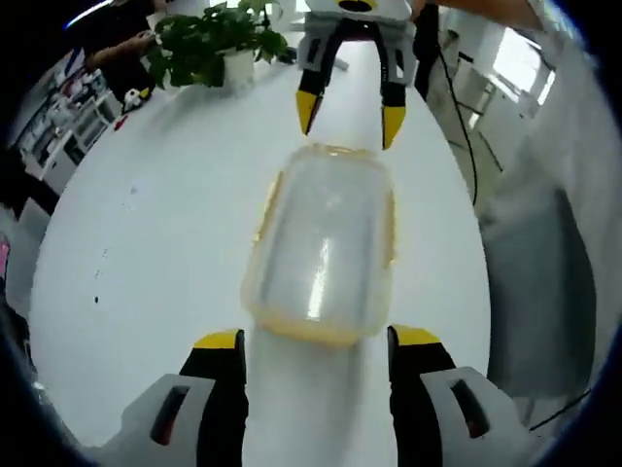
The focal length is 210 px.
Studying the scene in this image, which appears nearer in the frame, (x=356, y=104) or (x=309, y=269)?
(x=309, y=269)

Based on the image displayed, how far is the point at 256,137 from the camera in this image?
31.8 centimetres

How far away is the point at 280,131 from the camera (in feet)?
1.072

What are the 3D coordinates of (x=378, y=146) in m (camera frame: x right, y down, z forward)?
(0.107, -0.151, 0.320)

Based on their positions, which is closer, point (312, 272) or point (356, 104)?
point (312, 272)

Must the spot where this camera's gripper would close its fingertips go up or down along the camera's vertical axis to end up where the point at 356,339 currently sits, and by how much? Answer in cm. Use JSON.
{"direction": "down", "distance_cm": 5.6}

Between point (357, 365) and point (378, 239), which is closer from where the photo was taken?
point (357, 365)

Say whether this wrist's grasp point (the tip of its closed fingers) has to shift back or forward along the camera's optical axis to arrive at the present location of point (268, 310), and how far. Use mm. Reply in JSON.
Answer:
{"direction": "forward", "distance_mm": 74}

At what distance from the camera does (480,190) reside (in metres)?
1.384

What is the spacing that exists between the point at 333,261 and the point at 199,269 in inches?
6.18

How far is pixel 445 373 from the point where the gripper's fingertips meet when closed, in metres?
0.089

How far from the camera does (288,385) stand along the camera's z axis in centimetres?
16.2

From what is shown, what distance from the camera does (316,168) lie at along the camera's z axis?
28.7 cm

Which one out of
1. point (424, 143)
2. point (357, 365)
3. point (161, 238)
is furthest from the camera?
point (424, 143)

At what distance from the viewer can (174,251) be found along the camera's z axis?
0.720 feet

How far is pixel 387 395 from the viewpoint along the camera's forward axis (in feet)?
0.518

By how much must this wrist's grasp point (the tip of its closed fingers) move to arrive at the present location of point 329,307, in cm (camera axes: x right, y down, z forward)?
(1.7, 2.5, 7.8)

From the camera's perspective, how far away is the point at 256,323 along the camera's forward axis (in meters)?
0.191

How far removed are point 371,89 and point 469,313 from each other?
0.553 metres

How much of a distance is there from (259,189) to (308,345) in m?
0.202

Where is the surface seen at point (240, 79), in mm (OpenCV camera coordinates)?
(-182, -373, 368)

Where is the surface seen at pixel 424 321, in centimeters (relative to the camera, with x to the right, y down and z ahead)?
(12.3, 9.9, 19.7)

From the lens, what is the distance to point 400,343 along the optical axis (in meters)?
0.081

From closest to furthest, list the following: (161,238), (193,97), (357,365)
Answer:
(357,365)
(161,238)
(193,97)

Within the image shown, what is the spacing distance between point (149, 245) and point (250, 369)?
8.40 inches

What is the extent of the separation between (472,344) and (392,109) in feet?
0.947

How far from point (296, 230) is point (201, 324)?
15.6 cm
